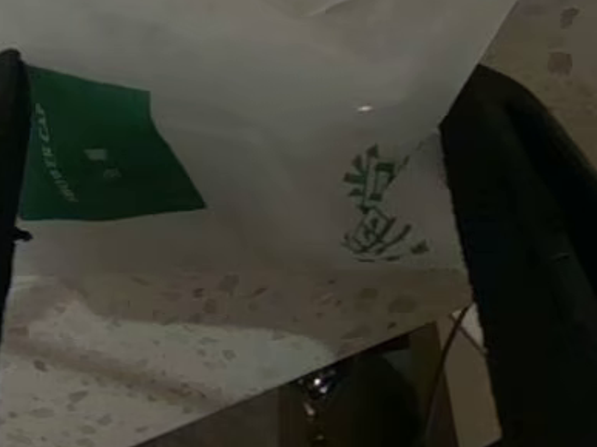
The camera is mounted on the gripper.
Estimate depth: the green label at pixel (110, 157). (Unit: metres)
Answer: 0.142 m from the camera.
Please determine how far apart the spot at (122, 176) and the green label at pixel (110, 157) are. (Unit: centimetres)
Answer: Around 0.4 cm, point to point.
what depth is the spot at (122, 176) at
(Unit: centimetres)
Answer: 14.5 cm from the camera.
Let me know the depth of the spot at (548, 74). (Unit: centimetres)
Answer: That's 14.7 cm.
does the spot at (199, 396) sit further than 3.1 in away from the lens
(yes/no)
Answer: Yes
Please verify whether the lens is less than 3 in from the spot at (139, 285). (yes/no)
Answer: No
